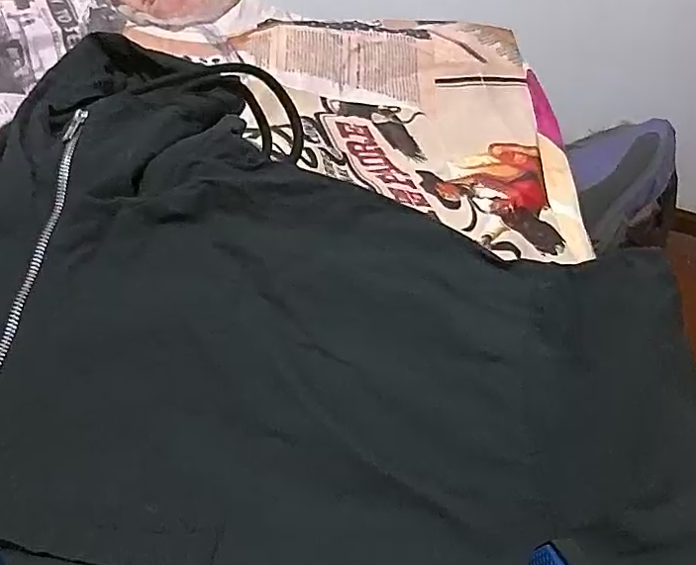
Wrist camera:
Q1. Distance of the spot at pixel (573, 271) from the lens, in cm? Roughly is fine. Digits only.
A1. 29

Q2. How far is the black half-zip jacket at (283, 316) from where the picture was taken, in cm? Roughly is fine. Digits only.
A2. 26

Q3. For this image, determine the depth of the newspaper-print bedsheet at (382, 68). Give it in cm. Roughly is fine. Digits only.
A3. 66

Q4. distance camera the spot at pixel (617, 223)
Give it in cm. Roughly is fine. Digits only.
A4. 133

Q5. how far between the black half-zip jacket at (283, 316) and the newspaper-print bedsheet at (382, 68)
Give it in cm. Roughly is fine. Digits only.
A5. 48

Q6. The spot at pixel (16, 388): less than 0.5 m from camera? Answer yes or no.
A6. Yes.

